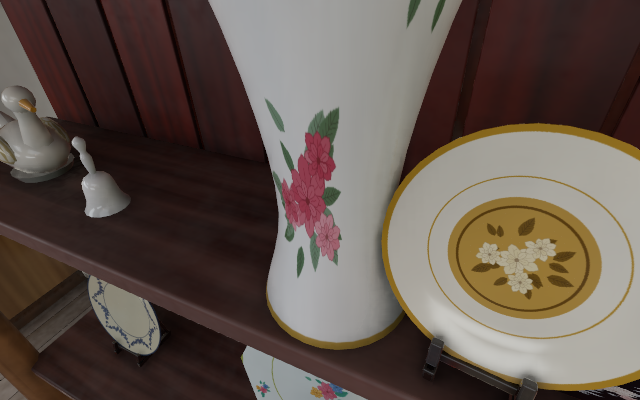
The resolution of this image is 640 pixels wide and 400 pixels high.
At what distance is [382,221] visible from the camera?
28.2 centimetres

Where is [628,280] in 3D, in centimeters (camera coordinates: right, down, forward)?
(19.4, 5.1, 21.7)

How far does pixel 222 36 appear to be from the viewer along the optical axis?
52.0 cm

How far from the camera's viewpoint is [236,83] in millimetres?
556

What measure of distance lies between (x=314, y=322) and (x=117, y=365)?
2.865 feet

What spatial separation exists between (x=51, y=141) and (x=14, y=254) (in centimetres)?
97.3

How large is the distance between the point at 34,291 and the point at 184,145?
1120 millimetres

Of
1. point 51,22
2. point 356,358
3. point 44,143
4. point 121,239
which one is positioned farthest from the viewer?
point 51,22

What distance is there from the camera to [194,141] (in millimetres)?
673

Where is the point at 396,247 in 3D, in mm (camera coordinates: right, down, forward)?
(63, 39, 285)

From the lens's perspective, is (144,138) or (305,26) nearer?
(305,26)

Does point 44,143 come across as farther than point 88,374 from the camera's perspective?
No

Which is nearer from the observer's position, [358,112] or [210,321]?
[358,112]

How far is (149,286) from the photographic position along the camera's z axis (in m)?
0.393

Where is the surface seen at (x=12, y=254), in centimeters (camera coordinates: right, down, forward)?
(-108.4, 19.2, 121.9)

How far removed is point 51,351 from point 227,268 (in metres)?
0.909

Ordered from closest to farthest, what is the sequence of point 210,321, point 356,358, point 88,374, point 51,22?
point 356,358
point 210,321
point 51,22
point 88,374

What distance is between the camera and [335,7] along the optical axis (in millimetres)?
159

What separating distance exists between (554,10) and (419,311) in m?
0.323

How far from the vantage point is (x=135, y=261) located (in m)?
0.425

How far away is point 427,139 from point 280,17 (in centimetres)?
34.5

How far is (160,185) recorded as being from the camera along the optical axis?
1.860 ft

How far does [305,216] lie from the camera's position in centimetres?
27.0
